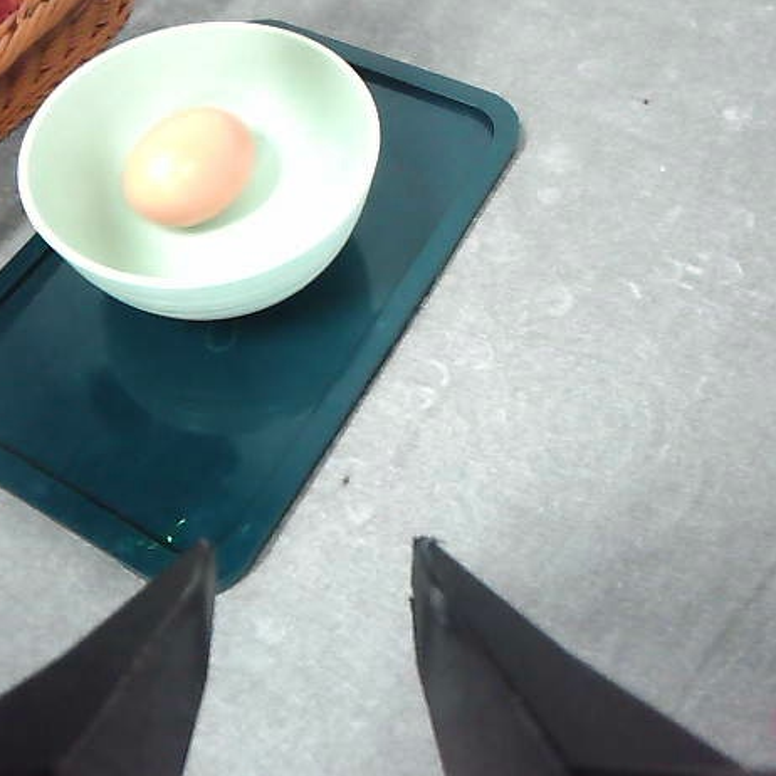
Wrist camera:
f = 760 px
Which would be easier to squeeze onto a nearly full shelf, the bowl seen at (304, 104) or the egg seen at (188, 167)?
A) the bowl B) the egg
B) the egg
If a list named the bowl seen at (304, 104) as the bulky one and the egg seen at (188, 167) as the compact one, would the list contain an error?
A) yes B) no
B) no
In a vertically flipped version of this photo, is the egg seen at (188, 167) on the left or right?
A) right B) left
B) left
